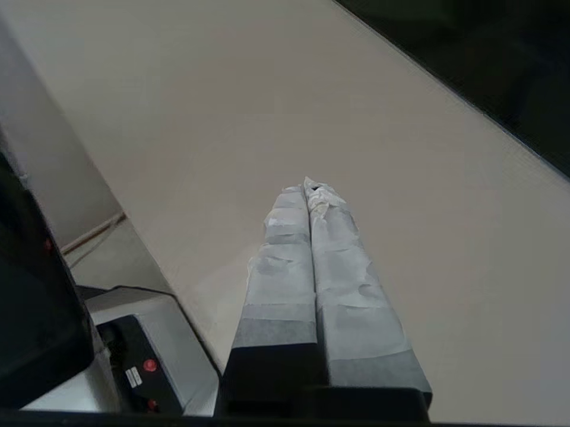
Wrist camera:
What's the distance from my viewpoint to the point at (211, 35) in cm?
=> 35.9 centimeters
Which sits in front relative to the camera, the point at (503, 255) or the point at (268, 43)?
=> the point at (503, 255)
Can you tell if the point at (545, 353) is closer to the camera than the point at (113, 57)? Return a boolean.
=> true
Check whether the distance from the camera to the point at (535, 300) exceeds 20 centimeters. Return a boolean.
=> true
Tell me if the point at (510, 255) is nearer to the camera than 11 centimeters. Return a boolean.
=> false
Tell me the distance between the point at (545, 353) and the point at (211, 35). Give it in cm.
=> 36.4 centimeters
